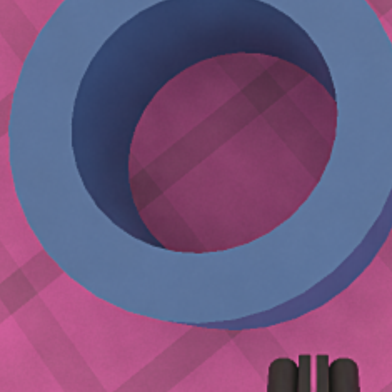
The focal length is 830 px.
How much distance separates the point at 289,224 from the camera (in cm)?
22.1

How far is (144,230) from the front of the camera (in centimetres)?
27.2

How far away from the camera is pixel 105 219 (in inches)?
9.22

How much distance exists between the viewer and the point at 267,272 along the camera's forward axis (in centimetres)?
21.9

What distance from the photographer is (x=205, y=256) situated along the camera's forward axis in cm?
22.5
